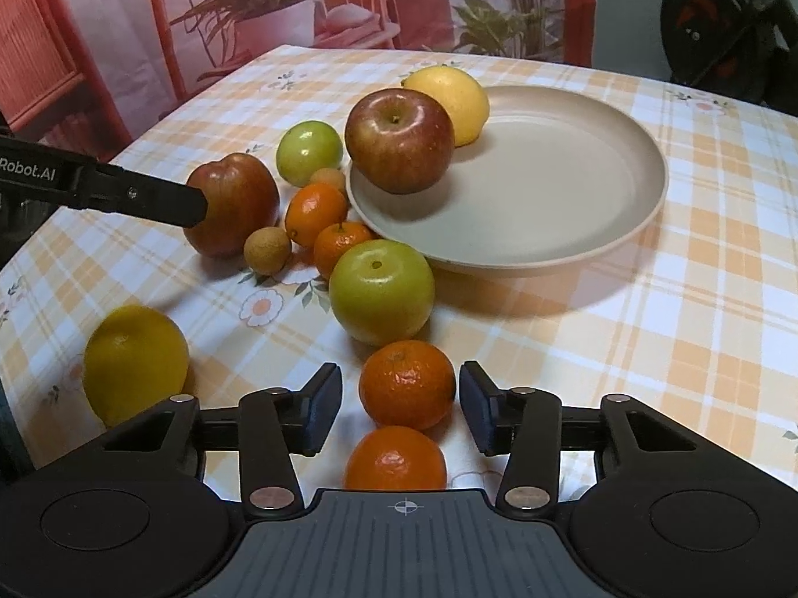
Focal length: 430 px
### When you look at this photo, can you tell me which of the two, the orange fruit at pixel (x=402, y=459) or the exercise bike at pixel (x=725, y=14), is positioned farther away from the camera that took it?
exercise bike

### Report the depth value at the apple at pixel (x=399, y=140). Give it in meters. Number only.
0.230

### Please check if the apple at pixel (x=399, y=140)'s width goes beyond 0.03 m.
Yes.

